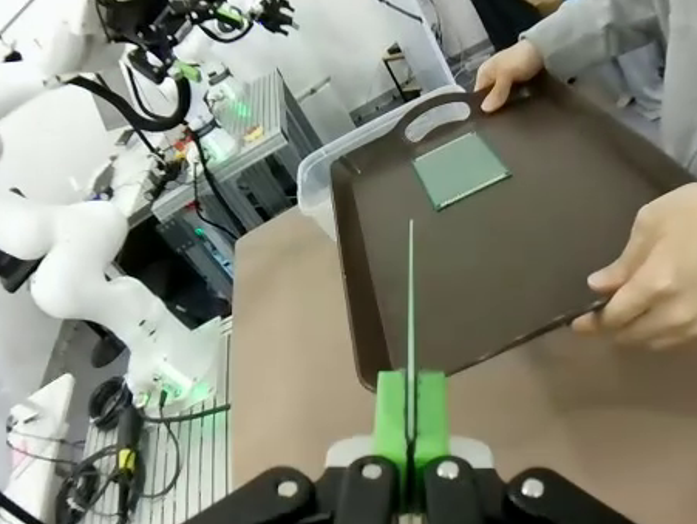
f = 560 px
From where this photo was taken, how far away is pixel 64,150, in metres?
approx. 3.100 m
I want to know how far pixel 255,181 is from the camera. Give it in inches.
approx. 103.5 in
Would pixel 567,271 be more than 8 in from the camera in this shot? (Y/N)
Y
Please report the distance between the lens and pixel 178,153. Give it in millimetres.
approx. 2187 mm
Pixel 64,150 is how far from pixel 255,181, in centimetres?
approx. 144.5 cm
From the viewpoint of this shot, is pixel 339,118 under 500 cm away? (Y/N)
Y
